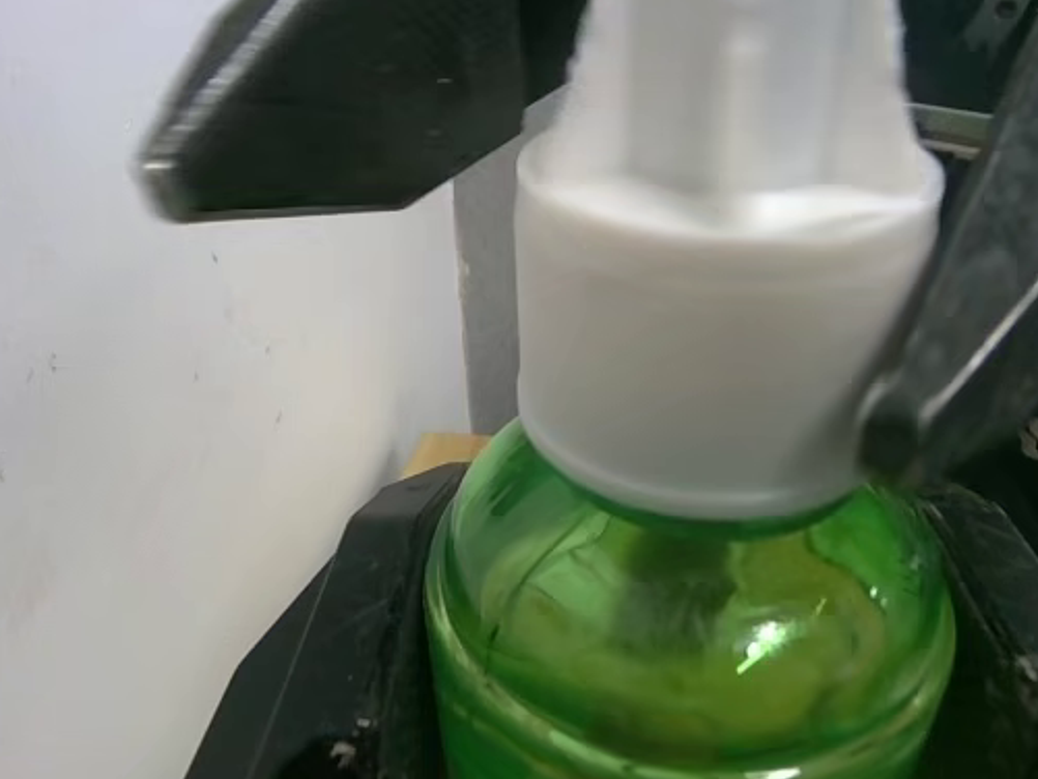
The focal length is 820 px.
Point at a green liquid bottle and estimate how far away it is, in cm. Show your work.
Position in the image: (684, 707)
Edges: (434, 651), (922, 737)
Span in the image = √((922 - 434)² + (737 - 651)²) = 496 px
True span ≈ 3.8 cm
Depth = focal length · true span / span in the image = 820 · 3.8 / 496 = 6.3 cm
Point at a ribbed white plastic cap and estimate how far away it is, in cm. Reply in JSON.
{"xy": [680, 359], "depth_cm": 5.2}
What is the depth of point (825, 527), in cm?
6.2
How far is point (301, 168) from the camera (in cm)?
6.2
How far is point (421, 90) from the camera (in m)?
0.069
